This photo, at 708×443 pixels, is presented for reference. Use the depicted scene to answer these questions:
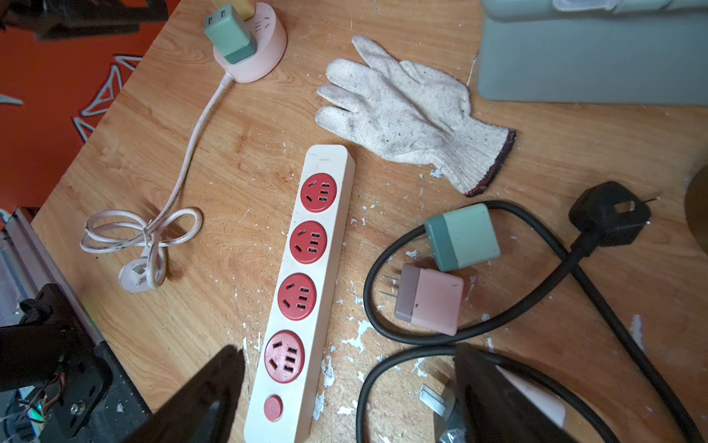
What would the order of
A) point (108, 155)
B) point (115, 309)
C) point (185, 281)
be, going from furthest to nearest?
point (108, 155) → point (115, 309) → point (185, 281)

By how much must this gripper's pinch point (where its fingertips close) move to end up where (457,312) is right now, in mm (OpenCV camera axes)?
(81, 15, 87)

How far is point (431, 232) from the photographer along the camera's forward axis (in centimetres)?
19.5

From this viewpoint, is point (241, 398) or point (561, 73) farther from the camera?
point (241, 398)

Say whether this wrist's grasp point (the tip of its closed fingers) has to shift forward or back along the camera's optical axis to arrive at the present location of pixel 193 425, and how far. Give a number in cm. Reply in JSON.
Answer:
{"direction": "back", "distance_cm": 2.7}

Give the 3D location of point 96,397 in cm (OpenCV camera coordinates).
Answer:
(-28.0, 18.9, 27.8)

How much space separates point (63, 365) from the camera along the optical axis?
0.297 meters

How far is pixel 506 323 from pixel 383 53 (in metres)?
0.274

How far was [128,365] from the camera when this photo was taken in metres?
0.285

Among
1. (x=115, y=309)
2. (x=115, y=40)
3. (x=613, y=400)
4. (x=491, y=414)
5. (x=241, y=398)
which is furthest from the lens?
(x=115, y=40)

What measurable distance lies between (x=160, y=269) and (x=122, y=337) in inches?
3.54

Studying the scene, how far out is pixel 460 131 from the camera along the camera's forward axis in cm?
23.3

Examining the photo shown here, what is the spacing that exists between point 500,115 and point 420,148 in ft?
0.278

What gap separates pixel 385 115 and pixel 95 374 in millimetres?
427

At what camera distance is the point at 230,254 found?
0.284 metres

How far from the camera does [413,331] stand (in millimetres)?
210

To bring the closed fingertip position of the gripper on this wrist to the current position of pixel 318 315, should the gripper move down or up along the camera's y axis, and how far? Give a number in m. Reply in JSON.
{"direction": "down", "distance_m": 0.027}

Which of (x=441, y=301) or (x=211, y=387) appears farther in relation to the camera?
(x=441, y=301)

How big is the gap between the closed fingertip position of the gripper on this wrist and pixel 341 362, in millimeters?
142

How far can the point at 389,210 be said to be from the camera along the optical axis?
0.243 metres

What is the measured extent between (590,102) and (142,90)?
2.000 ft

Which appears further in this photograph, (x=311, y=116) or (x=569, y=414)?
(x=311, y=116)

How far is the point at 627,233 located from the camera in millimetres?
170

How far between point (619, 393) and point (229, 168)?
0.401 metres

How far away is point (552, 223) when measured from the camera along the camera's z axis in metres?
0.200

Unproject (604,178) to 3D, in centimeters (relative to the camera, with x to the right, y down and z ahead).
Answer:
(20.6, -2.8, 19.8)

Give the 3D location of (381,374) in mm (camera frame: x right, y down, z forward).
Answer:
(29, 123, 207)
